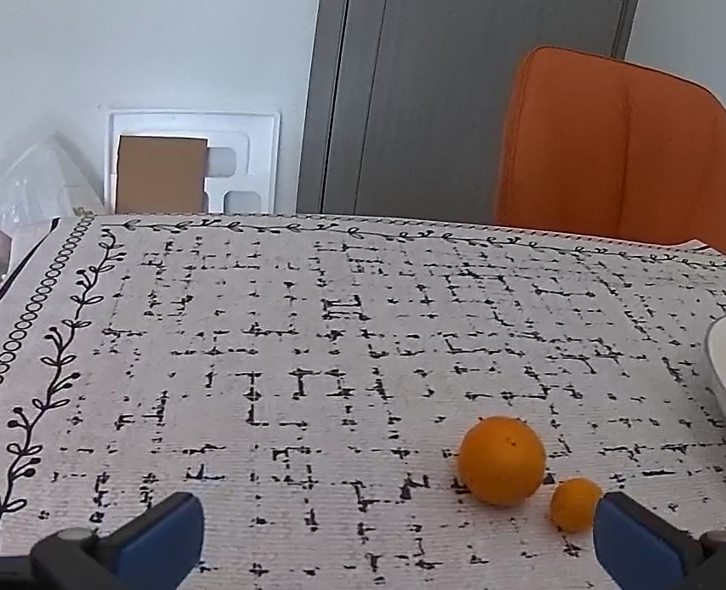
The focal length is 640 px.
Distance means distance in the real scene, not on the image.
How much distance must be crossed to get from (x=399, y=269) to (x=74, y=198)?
1.271 meters

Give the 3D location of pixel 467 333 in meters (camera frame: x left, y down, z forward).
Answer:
(-0.064, 0.023, 0.381)

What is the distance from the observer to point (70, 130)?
1.564 metres

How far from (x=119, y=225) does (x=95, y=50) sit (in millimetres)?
1283

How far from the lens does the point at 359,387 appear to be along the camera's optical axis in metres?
0.322

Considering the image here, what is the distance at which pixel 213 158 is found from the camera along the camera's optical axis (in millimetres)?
1649

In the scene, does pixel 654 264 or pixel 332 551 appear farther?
pixel 654 264

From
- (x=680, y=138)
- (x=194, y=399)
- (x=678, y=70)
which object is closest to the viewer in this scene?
(x=194, y=399)

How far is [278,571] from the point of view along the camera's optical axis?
0.220m

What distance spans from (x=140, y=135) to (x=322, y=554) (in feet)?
5.069

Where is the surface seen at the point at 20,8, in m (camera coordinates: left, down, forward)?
(0.915, -0.779, 1.384)

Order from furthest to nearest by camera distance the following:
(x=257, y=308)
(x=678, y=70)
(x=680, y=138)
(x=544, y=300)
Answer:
(x=678, y=70) → (x=680, y=138) → (x=544, y=300) → (x=257, y=308)

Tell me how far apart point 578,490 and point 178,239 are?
333 millimetres

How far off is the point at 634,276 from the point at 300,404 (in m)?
0.323

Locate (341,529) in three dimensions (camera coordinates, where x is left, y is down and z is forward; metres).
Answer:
(0.009, 0.093, 0.241)

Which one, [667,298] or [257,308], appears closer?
[257,308]

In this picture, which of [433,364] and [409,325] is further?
[409,325]

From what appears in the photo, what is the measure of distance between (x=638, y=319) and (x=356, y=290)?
8.13 inches

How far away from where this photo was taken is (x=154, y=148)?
62.14 inches

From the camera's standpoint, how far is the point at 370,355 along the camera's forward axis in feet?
1.152

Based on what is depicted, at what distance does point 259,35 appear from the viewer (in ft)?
5.050

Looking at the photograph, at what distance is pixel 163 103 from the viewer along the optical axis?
1.582 meters

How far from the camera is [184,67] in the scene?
154.8 centimetres
